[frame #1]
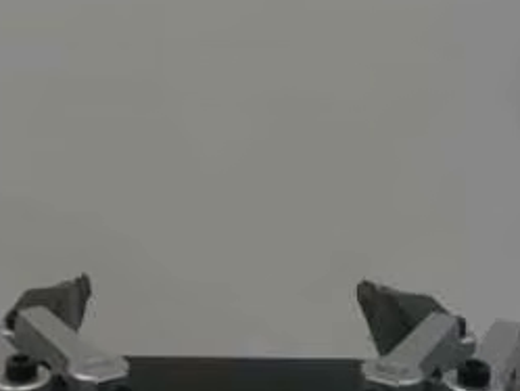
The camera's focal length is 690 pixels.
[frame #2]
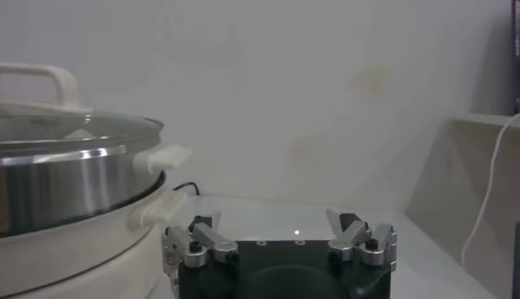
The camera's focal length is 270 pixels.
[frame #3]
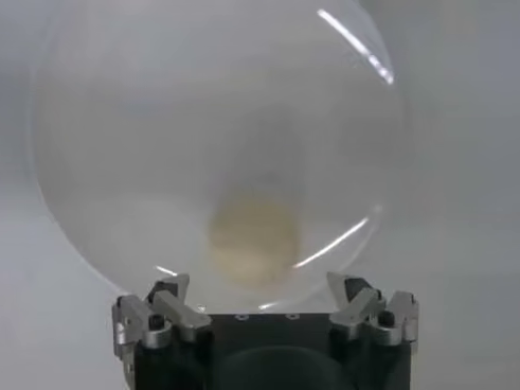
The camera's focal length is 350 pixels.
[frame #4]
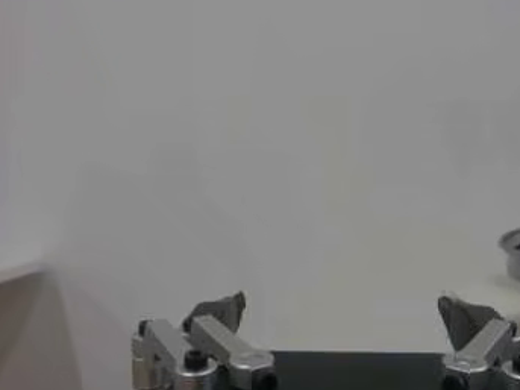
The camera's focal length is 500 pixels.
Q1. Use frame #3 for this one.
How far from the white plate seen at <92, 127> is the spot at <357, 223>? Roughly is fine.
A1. Looks like 0.25 meters.

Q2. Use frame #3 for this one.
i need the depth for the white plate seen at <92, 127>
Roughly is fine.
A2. Its depth is about 0.28 meters.

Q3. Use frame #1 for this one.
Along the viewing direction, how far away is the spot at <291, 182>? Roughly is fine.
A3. 0.67 meters from the camera.

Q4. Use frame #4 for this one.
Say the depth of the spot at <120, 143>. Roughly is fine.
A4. Close to 0.74 meters.

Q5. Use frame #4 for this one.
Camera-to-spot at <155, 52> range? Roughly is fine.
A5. Roughly 0.72 meters.

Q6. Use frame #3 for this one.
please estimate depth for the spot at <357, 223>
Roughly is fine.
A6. Somewhere near 0.34 meters.

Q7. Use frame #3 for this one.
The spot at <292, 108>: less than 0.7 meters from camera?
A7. Yes

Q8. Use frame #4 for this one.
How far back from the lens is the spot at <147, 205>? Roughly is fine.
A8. It's 0.74 meters away.

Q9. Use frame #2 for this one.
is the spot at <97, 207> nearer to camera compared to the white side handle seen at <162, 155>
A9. Yes

